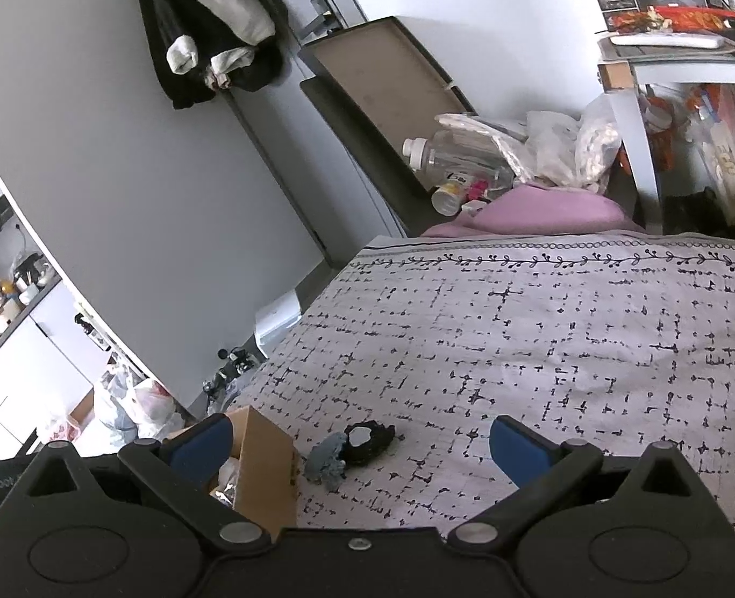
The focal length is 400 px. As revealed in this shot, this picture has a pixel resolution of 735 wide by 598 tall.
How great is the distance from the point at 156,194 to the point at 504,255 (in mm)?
1257

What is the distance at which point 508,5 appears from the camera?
0.698 metres

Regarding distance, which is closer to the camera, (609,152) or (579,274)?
(579,274)

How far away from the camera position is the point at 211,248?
4.819 ft

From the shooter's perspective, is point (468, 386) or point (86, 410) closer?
point (468, 386)

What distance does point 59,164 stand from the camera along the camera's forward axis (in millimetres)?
1008

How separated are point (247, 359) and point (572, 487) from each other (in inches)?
57.18

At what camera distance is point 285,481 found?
39.5cm

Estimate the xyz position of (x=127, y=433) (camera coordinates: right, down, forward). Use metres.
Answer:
(-1.025, 0.562, 1.421)

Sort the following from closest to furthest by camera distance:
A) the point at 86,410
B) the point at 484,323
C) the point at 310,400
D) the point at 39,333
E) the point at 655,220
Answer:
1. the point at 484,323
2. the point at 310,400
3. the point at 655,220
4. the point at 39,333
5. the point at 86,410

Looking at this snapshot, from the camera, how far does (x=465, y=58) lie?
34.22 inches

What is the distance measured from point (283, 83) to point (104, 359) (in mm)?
2016

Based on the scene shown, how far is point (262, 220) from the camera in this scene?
162.6 cm

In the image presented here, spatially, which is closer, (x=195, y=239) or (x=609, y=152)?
(x=609, y=152)

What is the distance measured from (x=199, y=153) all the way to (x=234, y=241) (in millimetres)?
389

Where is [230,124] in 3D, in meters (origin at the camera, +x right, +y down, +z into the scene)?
(-0.554, -0.721, 1.473)

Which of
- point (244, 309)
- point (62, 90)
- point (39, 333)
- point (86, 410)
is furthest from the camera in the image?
point (86, 410)

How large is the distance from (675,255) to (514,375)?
0.248 meters

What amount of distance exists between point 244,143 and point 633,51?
1.490 meters

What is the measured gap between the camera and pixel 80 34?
926 mm

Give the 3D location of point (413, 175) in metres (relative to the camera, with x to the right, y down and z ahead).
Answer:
(0.094, -0.254, 0.795)

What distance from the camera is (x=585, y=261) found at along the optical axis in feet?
1.477

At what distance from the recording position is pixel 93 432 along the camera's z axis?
178.3 cm
